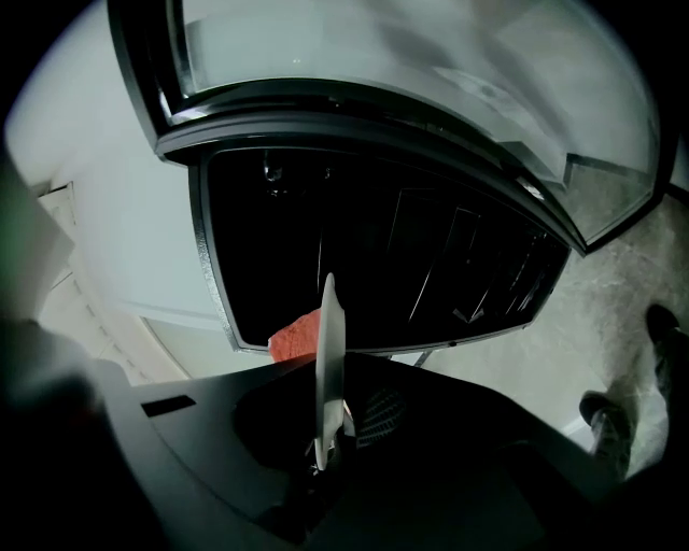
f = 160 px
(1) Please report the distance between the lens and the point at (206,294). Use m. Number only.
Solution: 0.629
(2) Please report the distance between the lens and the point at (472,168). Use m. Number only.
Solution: 0.124
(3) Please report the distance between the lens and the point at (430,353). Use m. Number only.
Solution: 1.180
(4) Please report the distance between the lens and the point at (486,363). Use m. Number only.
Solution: 0.684
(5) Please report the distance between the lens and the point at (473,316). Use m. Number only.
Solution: 0.396
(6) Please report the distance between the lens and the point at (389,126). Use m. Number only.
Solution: 0.099
